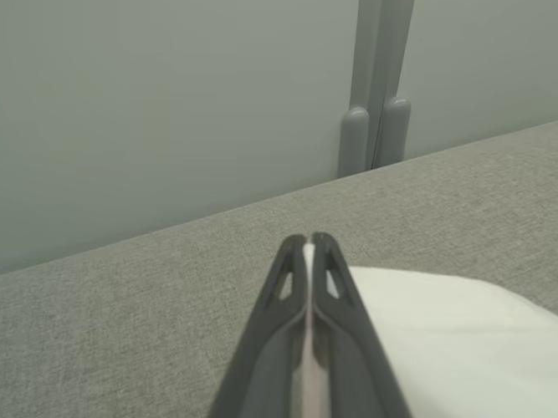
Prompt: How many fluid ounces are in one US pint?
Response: 16 fluid ounces

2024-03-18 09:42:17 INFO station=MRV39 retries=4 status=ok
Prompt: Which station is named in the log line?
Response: MRV39

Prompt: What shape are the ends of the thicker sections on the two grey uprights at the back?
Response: Rounded, like capsule ends

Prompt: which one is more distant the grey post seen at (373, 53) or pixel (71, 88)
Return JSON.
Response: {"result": "grey post seen at (373, 53)"}

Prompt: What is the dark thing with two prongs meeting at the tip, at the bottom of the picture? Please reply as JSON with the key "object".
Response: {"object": "robot gripper"}

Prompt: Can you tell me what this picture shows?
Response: A dark two-fingered gripper reaches over a grey textured surface beside a piece of white cloth-like material, with pale panels and grey uprights behind.

